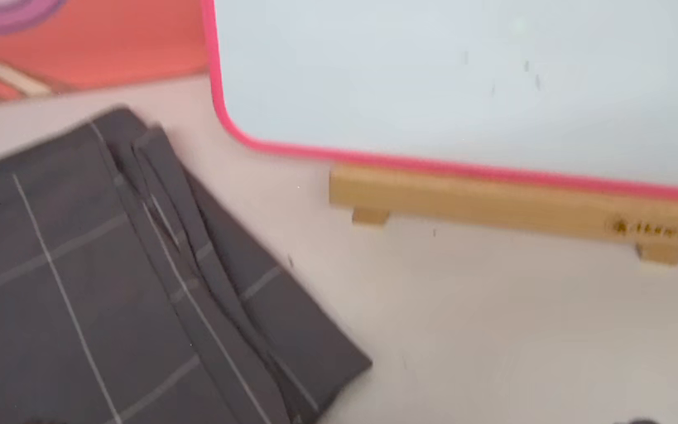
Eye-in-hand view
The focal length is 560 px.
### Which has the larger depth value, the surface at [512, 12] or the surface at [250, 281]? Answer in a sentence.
That's the surface at [250, 281].

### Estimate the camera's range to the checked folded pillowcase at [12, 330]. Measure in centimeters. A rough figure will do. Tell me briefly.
28 cm, roughly.

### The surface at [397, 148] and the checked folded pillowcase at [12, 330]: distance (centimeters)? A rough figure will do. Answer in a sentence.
It's about 20 cm.

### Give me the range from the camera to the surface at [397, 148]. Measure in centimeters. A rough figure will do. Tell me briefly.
28 cm.

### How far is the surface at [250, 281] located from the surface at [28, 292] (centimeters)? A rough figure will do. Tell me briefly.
Just about 11 cm.

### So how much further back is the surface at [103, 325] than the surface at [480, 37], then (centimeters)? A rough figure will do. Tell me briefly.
4 cm, approximately.

